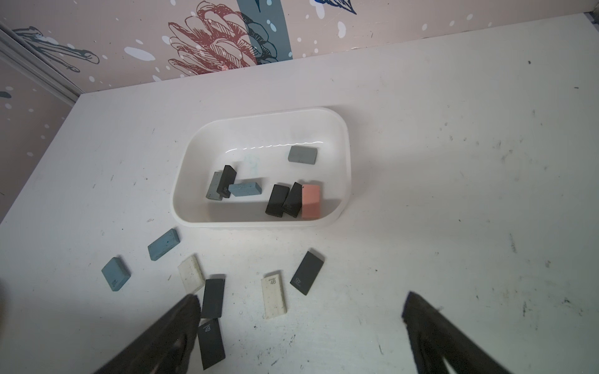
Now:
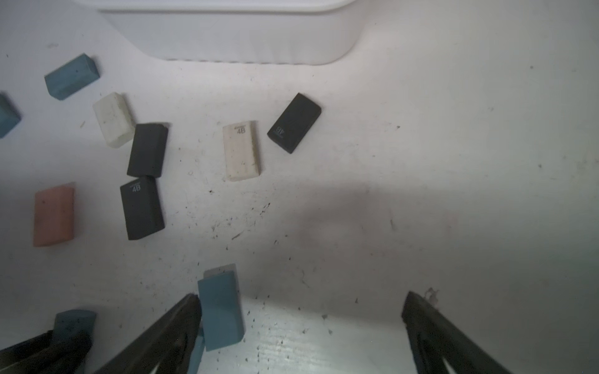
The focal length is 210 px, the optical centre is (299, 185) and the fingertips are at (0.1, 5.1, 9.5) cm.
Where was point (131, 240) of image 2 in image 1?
[204, 369]
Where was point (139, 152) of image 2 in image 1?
[208, 301]
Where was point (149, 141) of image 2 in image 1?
[215, 293]
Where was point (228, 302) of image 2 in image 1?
out of view
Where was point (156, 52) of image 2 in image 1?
[215, 225]
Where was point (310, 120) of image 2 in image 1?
[317, 270]
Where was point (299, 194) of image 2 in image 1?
[314, 327]
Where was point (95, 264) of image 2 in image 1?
out of view
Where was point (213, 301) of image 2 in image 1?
out of view
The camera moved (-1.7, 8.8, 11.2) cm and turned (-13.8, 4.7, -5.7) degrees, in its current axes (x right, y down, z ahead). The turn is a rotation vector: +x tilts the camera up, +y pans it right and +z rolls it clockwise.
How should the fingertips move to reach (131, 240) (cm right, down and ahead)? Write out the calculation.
Same point in image 1: (204, 369)
Lens distortion: small
With the camera's turn undone = (204, 369) rotated by (13.8, -4.7, 5.7) degrees = (185, 290)
Disparity in x = 185 - 131 = 54 px
Pixels from centre = 185 - 299 = -114 px
Depth = (focal length * move right - pixels from centre * move ahead) / disparity = (210 * (-1.7) - (-114) * 11.2) / 54 = (-357 - (-1276.8)) / 54 = 919.8 / 54 = 17.0 cm
Right of the camera: about -13.7 cm
Down from the camera: about 4.2 cm
Offset = (right, down, depth) - fingertips = (-13.7, 4.2, 17.0) - (0.1, 5.1, 9.5) = (-13.8, -0.9, 7.5) cm
Between the fingers? no
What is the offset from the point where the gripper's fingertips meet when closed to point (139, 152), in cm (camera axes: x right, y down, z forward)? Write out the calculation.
Same point in image 1: (208, 301)
Lens distortion: small, but non-square pixels can throw off triangulation
Depth by eye: about 18.2 cm
Right of the camera: about -13.9 cm
Down from the camera: about -2.7 cm
Offset = (right, down, depth) - fingertips = (-13.9, -2.7, 18.2) - (0.1, 5.1, 9.5) = (-14.0, -7.8, 8.7) cm
Between the fingers? no
